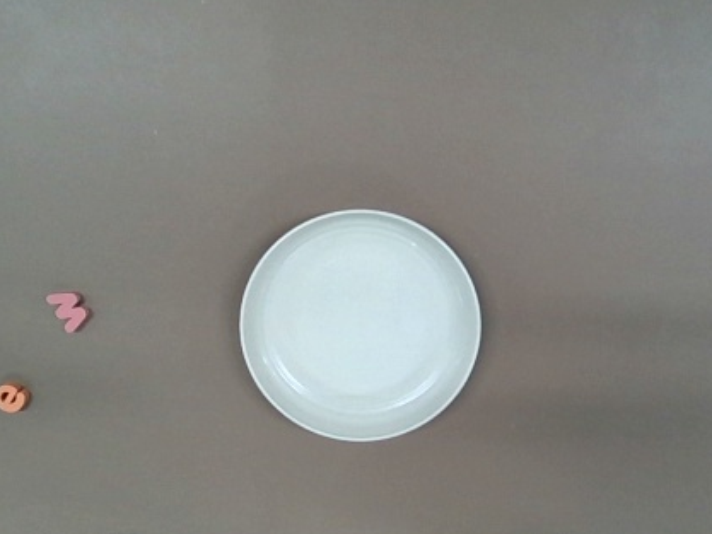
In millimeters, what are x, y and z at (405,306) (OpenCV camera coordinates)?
(42, 34, 560)

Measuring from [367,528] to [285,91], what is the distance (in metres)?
0.39

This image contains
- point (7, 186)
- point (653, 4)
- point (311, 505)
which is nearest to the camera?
point (653, 4)

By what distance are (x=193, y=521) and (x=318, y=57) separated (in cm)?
42.5

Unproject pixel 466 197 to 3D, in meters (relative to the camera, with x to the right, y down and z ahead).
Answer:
(0.091, -0.057, 0.545)

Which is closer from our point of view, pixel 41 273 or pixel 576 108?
pixel 576 108

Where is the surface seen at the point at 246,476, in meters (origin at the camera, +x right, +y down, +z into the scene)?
(-0.100, 0.192, 0.594)

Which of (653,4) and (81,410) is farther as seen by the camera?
(81,410)

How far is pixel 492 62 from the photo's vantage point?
528 millimetres

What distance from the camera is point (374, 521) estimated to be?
0.60 metres

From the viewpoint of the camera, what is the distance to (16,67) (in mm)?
538

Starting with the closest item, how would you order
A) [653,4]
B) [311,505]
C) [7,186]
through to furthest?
[653,4], [7,186], [311,505]

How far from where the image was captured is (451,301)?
550mm

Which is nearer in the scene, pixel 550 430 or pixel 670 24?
pixel 670 24

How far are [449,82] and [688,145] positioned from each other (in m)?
0.20

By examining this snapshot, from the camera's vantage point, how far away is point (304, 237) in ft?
1.78

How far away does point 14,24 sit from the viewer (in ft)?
1.75

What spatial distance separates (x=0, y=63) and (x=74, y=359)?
0.803 ft

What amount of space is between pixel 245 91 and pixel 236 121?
0.03 meters

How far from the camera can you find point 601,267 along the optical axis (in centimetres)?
55.2

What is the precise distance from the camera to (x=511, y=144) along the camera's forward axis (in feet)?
1.76

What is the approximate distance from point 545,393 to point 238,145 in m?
0.34

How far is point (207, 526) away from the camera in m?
0.60
